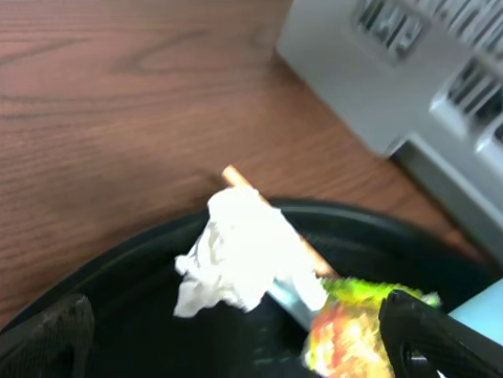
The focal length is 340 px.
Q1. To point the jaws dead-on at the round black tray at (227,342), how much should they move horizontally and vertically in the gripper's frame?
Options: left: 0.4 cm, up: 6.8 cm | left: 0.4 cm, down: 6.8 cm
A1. left: 0.4 cm, down: 6.8 cm

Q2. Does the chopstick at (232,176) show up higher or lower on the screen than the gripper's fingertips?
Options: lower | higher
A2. higher

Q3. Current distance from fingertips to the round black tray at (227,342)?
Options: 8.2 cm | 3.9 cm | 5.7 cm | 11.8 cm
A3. 8.2 cm

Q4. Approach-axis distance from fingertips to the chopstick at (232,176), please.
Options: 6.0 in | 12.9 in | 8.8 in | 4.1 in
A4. 4.1 in

